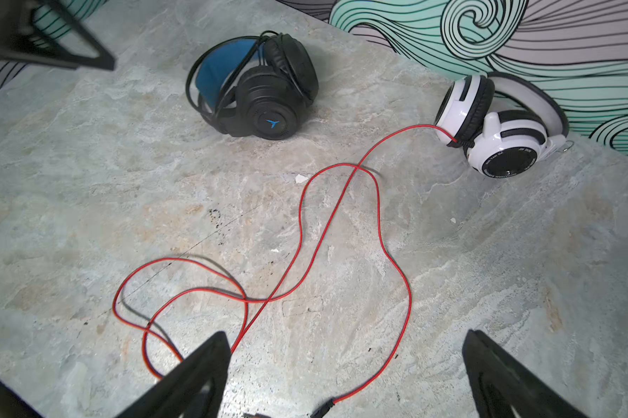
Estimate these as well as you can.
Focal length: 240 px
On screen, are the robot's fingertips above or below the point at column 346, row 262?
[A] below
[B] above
[A]
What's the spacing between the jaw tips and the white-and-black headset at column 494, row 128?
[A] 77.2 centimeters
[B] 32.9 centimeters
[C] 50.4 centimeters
[B]
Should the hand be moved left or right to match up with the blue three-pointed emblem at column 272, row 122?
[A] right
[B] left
[B]
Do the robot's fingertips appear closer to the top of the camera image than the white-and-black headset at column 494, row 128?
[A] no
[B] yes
[A]
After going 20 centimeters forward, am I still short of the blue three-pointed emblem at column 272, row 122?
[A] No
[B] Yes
[B]
